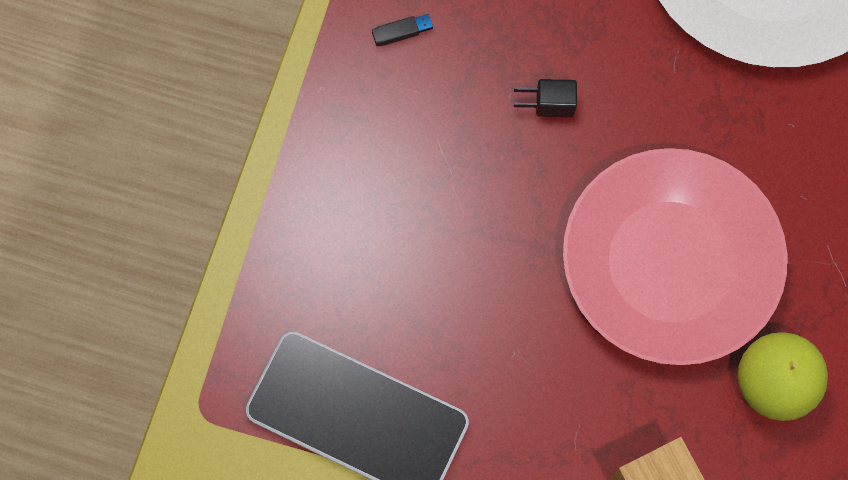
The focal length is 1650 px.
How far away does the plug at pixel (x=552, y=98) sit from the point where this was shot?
1.28 m
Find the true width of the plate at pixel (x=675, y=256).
0.17 m
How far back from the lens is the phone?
1.23 m
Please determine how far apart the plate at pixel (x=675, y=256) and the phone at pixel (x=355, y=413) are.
0.27 m
